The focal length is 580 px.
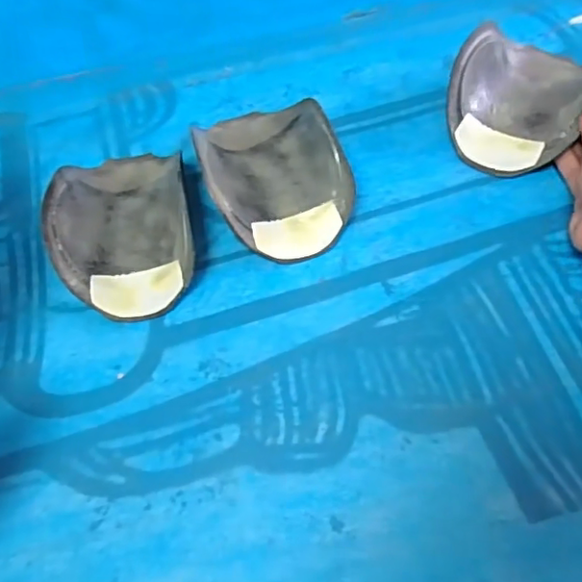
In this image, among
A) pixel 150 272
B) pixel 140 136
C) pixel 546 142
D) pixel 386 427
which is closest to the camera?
pixel 386 427

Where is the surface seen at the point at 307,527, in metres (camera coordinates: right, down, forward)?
(0.008, 0.130, 0.321)

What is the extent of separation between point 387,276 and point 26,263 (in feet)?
0.882

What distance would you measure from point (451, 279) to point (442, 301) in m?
0.020

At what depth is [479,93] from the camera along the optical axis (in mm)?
474

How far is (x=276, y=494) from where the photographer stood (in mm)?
330

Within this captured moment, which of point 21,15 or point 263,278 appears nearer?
point 263,278

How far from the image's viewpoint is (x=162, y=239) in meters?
0.412

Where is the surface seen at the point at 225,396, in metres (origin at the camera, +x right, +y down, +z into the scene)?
(-0.043, 0.067, 0.364)

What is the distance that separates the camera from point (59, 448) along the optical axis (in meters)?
0.352

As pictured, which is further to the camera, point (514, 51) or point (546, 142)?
point (514, 51)

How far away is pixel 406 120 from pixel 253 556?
1.168 feet

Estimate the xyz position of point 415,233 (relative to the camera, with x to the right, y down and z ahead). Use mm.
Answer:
(88, -42, 430)

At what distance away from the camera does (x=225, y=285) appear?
0.409 metres

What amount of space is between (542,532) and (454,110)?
302mm

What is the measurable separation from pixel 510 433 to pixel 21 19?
23.58 inches

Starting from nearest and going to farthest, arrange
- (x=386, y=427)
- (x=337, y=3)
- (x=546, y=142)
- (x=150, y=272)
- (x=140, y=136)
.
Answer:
(x=386, y=427), (x=150, y=272), (x=546, y=142), (x=140, y=136), (x=337, y=3)

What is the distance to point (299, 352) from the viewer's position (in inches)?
14.91

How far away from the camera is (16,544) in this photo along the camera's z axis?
0.321m

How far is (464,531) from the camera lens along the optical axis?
31.9 cm

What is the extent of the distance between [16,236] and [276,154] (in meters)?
0.214

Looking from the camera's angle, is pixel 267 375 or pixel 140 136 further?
pixel 140 136

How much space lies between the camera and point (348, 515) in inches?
12.75
